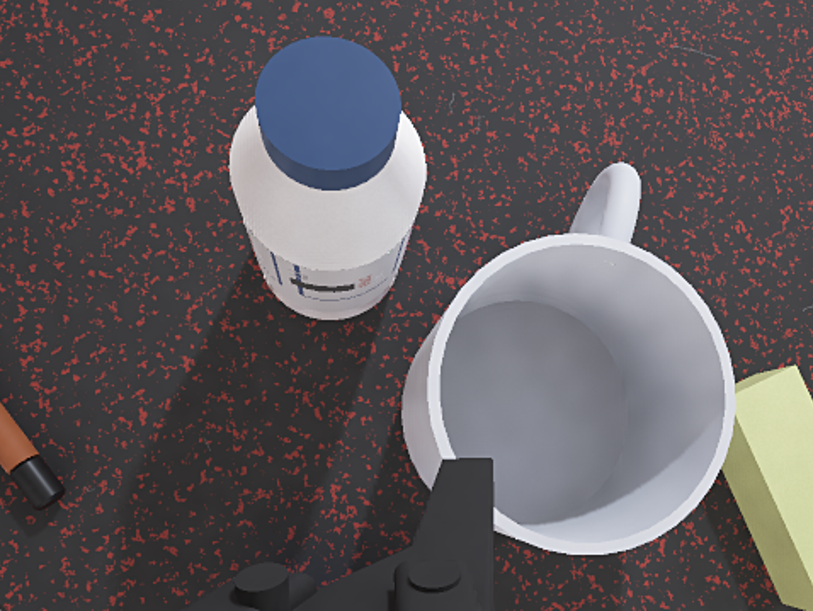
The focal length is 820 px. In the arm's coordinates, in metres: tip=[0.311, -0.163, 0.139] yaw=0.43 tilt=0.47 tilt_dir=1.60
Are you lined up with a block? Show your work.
Block: pixel (800, 497)
Spot straight below the gripper: (468, 484)
Error right in the image ≈ 0.110 m
Error up in the image ≈ -0.007 m
Image right, in the arm's axes = (cos(yaw), sin(yaw)) = (cos(0.43), sin(0.43)) = (0.909, 0.417)
Image up, in the arm's axes = (-sin(yaw), cos(yaw)) = (-0.417, 0.909)
Move = error right * image right + error up * image up = 0.110 * (0.909, 0.417) + (-0.007) * (-0.417, 0.909) = (0.103, 0.040) m
Goal = tip + move = (0.311, -0.163) + (0.103, 0.040) = (0.414, -0.123) m
Distance to move = sqrt(0.103^2 + 0.040^2) = 0.110 m
Lined up (within 0.02 m)? 0.110 >= 0.02, so no
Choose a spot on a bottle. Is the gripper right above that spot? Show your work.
Bottle: pixel (327, 177)
Spot straight below the gripper: (468, 484)
Error right in the image ≈ -0.047 m
Error up in the image ≈ 0.067 m
Image right, in the arm's axes = (cos(yaw), sin(yaw)) = (cos(0.43), sin(0.43)) = (0.909, 0.417)
Image up, in the arm's axes = (-sin(yaw), cos(yaw)) = (-0.417, 0.909)
Move = error right * image right + error up * image up = -0.047 * (0.909, 0.417) + 0.067 * (-0.417, 0.909) = (-0.071, 0.041) m
Goal = tip + move = (0.311, -0.163) + (-0.071, 0.041) = (0.240, -0.122) m
Distance to move = sqrt((-0.071)^2 + 0.041^2) = 0.082 m
Lined up (within 0.02 m)? 0.082 >= 0.02, so no
